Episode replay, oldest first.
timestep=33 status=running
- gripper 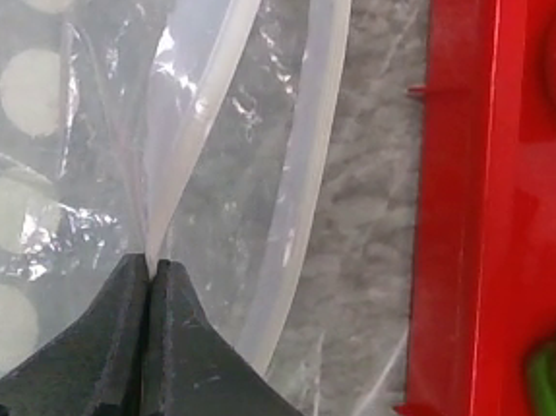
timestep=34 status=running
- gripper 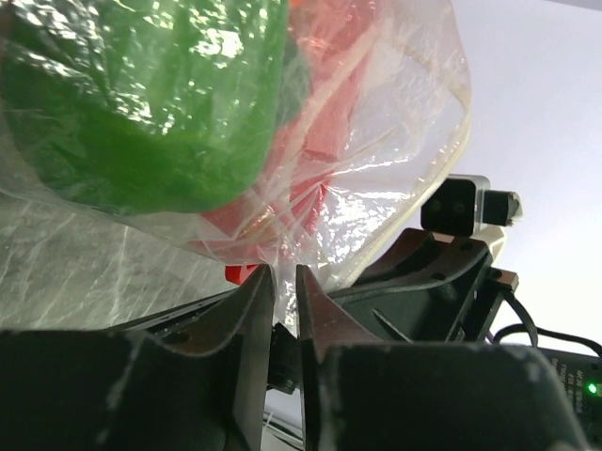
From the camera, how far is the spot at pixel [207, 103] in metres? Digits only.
0.096
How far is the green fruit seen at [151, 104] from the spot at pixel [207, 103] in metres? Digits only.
0.015
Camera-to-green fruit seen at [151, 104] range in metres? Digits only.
0.086
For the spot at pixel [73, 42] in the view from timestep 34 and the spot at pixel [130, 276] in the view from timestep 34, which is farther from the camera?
spot at pixel [130, 276] in the view from timestep 34
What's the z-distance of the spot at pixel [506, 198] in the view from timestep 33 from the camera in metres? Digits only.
0.285
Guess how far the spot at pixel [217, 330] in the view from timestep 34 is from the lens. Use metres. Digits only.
0.080
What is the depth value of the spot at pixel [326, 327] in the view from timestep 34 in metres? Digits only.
0.083
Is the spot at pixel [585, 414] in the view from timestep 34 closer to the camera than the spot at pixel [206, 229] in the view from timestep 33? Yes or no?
yes
